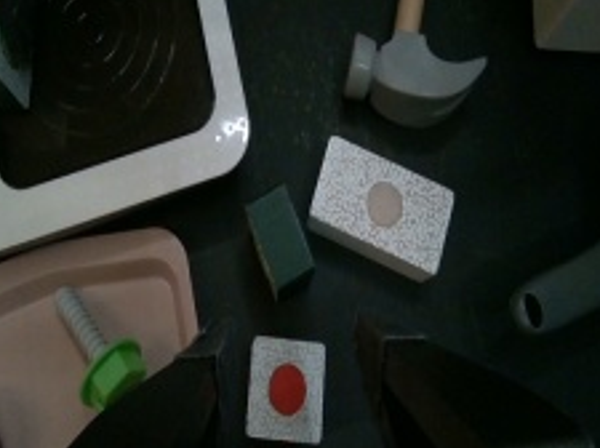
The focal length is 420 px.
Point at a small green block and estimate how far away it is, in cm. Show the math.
Position in the image: (278, 238)
Opposite edges: (257, 251), (302, 233)
Size in the image = sqrt((302 - 257)^2 + (251 - 233)^2) = 48 px
Physical size: about 2.1 cm
Distance from the camera = focal length * physical size / size in the image = 420 * 2.1 / 48 = 18.4 cm
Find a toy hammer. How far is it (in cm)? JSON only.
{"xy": [417, 65], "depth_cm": 21.1}
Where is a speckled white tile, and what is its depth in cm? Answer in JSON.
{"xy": [385, 206], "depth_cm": 20.4}
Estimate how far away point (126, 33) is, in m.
0.204
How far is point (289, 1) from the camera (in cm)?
24.0
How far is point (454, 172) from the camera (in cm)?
22.7
